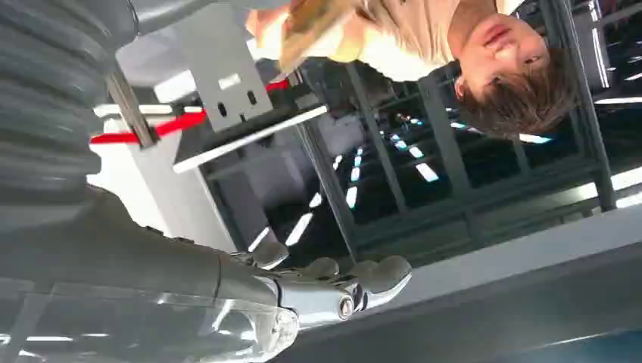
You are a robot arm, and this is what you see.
### checking depth order, the spot at column 195, row 24 or the spot at column 452, row 116 nearer the camera?
the spot at column 195, row 24

### How far into the scene is the spot at column 211, row 26, counting from the camera (cm)? A rough figure will do. Spell it out.
ninety-nine centimetres

### How far is the spot at column 222, row 119 from me, looking through this camera (cm)? A rough figure will do. Spell it out.
one hundred centimetres

### Say the depth of the spot at column 246, row 118. I need it in cm. A rough figure will do. Spell it out.
one hundred centimetres

### Distance of the spot at column 481, row 277 from the lens (cm)? A rough figure will do. Spell it out.
two hundred eighty-five centimetres

### depth of the spot at column 239, row 95
I need it in cm. A rough figure will do. Spell it out.
one hundred centimetres

### How far from the spot at column 246, row 118 is the spot at column 452, row 116 (cm)? A rough figure will do. Spell it out.
two hundred fifty-two centimetres

